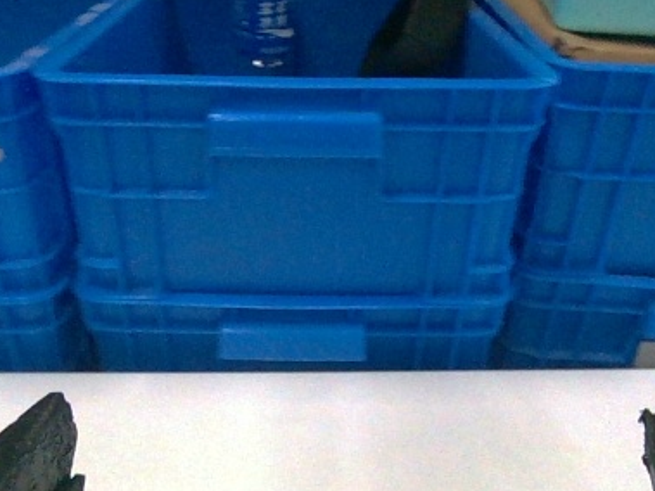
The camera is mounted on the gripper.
measured depth of the bare tabletop at (x=344, y=488)	41.2 centimetres
camera-nearest of point (x=230, y=175) and point (x=574, y=275)	Point (x=230, y=175)
point (x=638, y=263) range from camera	52.3 centimetres
straight-line distance the bare tabletop at (x=344, y=488) to point (x=576, y=363)	24.8 centimetres
camera depth of point (x=223, y=306)	48.3 centimetres
closer: point (x=576, y=363) or point (x=336, y=398)	Point (x=336, y=398)
